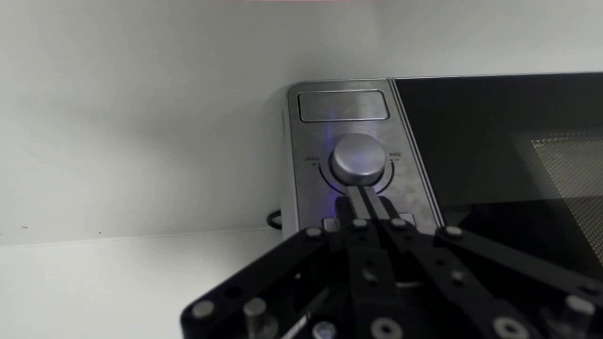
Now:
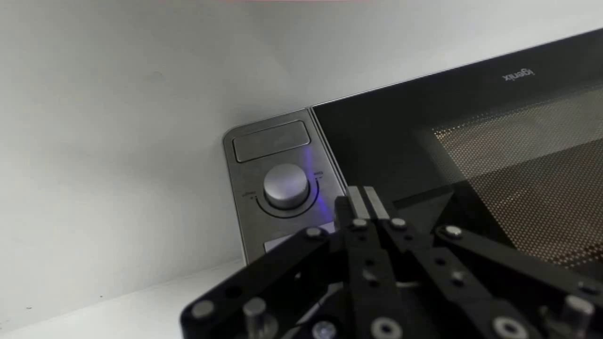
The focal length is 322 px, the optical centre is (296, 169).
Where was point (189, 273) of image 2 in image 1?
[194, 230]
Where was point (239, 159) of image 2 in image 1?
[303, 118]
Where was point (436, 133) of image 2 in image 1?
[533, 142]
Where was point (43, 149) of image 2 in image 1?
[85, 55]
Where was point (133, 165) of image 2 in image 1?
[176, 100]
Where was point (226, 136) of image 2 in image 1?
[291, 89]
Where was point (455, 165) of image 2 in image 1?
[554, 182]
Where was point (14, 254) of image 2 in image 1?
[24, 168]
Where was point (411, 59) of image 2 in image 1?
[518, 50]
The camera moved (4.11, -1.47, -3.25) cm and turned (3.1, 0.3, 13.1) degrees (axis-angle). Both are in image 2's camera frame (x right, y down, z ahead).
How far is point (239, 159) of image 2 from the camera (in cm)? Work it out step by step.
In image 1: (303, 118)
Lens distortion: small
With the camera's turn undone = (303, 118) rotated by (-3.1, -0.3, -13.1) degrees = (292, 136)
Shift in x = 292 - 239 = 53 px
Pixels from centre = 292 - 296 = -4 px
Depth = (focal length * move right - pixels from centre * move ahead) / shift = (322 * 4.11 - (-4) * (-3.25)) / 53 = (1323.42 - 13) / 53 = 1310.42 / 53 = 24.7 cm
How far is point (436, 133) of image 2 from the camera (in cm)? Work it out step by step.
In image 1: (533, 142)
Lens distortion: small
With the camera's turn undone = (533, 142) rotated by (-3.1, -0.3, -13.1) degrees = (519, 107)
Shift in x = 519 - 436 = 83 px
Pixels from centre = 519 - 296 = 223 px
Depth = (focal length * move right - pixels from centre * move ahead) / shift = (322 * 4.11 - 223 * (-3.25)) / 83 = (1323.42 - (-724.75)) / 83 = 2048.17 / 83 = 24.7 cm
